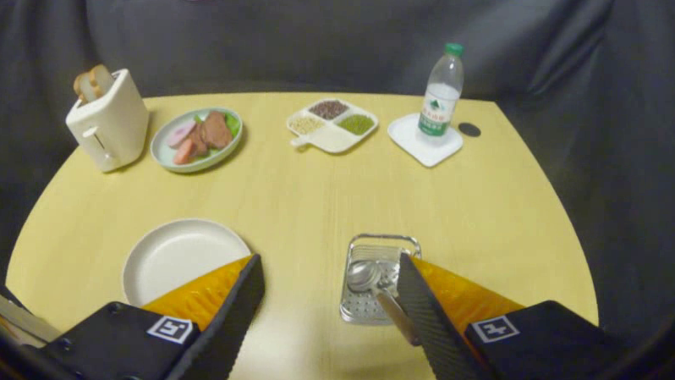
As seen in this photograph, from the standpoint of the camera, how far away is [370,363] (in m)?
0.272

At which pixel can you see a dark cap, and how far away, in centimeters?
[468,130], 55.3 centimeters

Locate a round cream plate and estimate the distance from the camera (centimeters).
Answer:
(176, 256), 35.8 centimeters

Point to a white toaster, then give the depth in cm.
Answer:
[106, 118], 38.9 cm

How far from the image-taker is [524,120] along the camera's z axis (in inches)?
25.64

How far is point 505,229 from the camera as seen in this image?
38.7cm

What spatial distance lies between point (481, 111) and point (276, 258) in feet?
1.984

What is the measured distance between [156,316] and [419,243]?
364 mm

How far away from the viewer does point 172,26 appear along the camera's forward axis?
22.34 inches

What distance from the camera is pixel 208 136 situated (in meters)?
0.520

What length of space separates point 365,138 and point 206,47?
0.568 meters

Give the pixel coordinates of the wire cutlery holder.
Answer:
(365, 307)

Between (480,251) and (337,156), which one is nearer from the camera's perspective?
(480,251)

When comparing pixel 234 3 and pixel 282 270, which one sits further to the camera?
pixel 234 3

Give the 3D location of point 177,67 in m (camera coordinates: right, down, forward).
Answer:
(-0.515, -0.429, 0.690)

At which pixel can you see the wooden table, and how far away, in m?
(300, 198), 0.449 m

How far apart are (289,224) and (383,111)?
0.382m

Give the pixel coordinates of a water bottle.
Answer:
(441, 95)

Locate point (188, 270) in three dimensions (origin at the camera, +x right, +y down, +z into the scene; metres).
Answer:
(-0.215, 0.141, 0.348)

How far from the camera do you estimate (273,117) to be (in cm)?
60.8

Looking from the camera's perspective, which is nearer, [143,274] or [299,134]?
[143,274]

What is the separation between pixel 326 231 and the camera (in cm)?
40.6

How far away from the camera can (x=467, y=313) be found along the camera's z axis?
87mm
